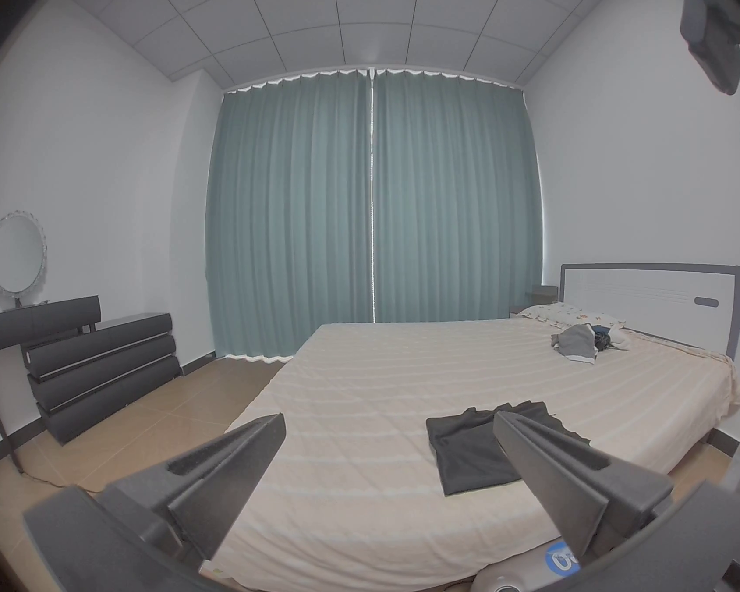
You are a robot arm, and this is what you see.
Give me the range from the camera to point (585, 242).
It's roughly 1.31 m from the lens.
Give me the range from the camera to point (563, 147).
It's roughly 1.38 m from the lens.
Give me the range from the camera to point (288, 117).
It's roughly 1.83 m from the lens.
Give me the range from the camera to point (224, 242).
It's roughly 1.96 m from the lens.
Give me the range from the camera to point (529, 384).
It's roughly 0.59 m from the lens.
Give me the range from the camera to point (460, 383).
It's roughly 0.66 m from the lens.
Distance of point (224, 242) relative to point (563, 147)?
Estimated: 3.23 m.
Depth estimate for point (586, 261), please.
The depth is 1.31 m.
